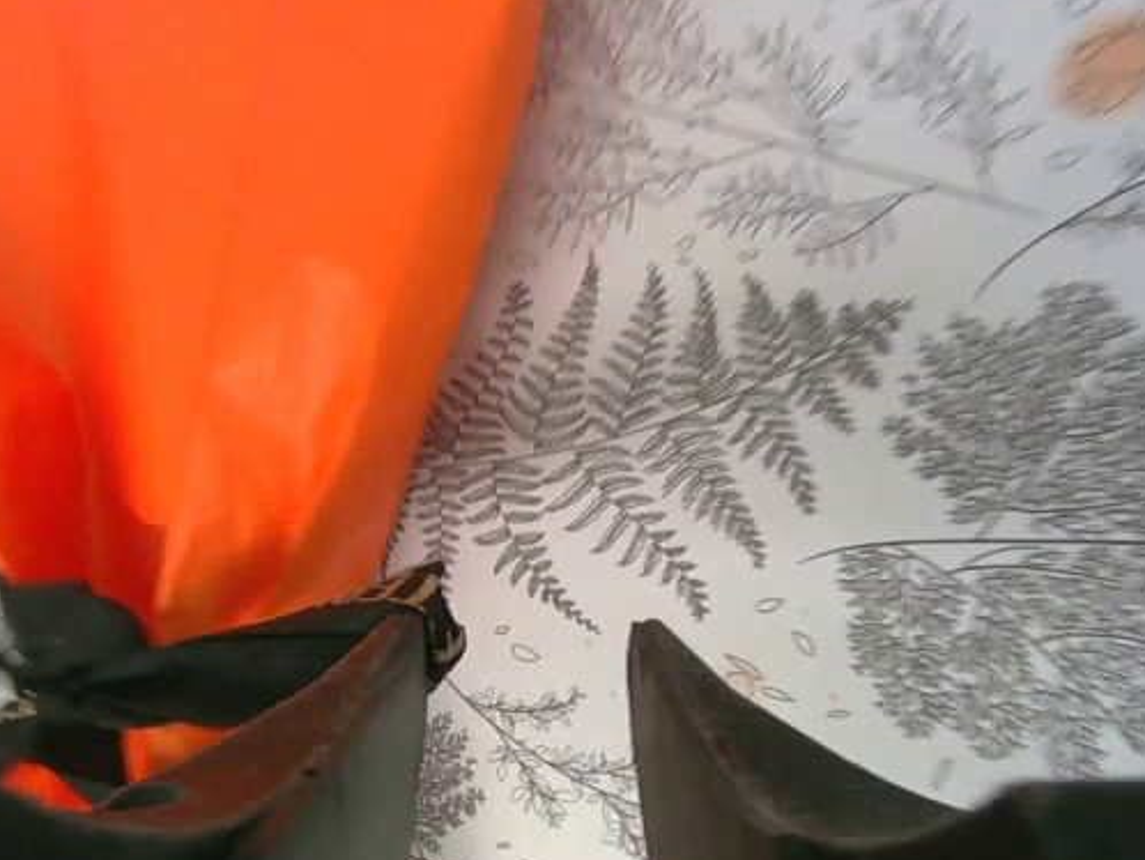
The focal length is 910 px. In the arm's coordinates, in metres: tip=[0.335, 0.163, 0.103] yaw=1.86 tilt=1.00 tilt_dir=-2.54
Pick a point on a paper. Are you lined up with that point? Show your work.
Paper: at (189, 272)
Where the gripper would land if lowered straight down: (685, 617)
Error right in the picture ≈ -0.105 m
Error up in the picture ≈ 0.085 m
Picture right, in the arm's axes = (cos(yaw), sin(yaw)) = (cos(1.86), sin(1.86)) = (-0.285, 0.958)
Picture up, in the arm's axes = (-sin(yaw), cos(yaw)) = (-0.958, -0.285)
Move = error right × picture right + error up × picture up = -0.105 × (-0.285, 0.958) + 0.085 × (-0.958, -0.285) = (-0.052, -0.125) m
New position = tip + move = (0.335, 0.163) + (-0.052, -0.125) = (0.283, 0.038) m
Distance to move = √((-0.052)² + (-0.125)²) = 0.135 m
Lined up (within 0.02 m)? 0.135 ≥ 0.02, so no
